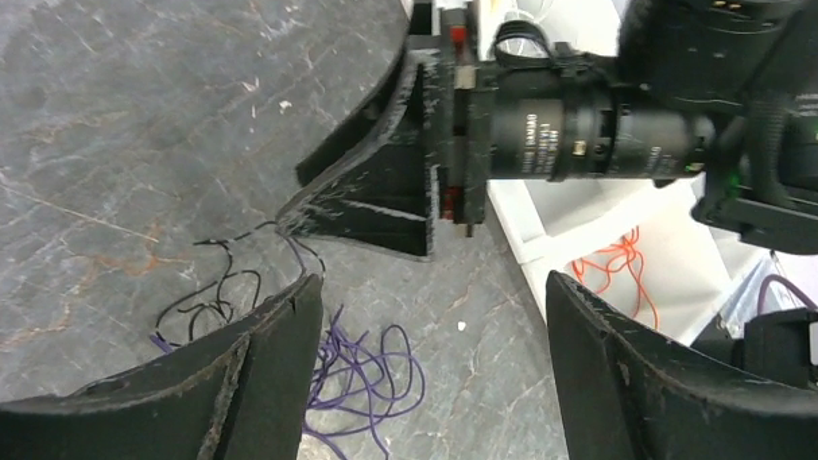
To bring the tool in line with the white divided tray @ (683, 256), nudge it right.
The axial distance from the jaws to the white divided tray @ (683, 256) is 208 millimeters.
